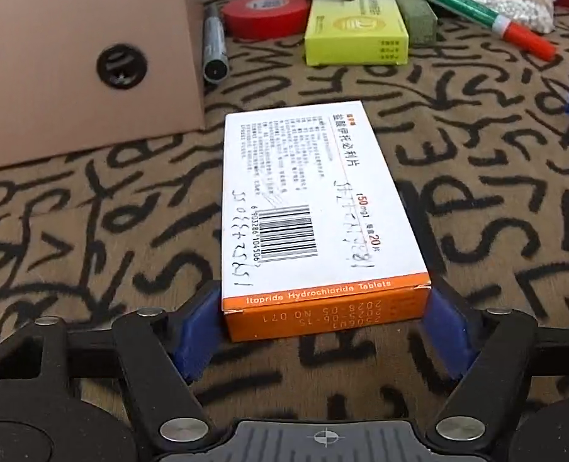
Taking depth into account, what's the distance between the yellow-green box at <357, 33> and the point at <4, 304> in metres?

roughly 0.250 meters

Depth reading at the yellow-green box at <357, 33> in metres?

roughly 0.277 meters

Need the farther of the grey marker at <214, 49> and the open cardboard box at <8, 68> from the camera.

the grey marker

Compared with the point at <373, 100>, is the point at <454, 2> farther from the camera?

yes

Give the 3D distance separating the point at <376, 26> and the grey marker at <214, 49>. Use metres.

roughly 0.108 meters

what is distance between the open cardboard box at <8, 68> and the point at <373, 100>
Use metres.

roughly 0.202 meters

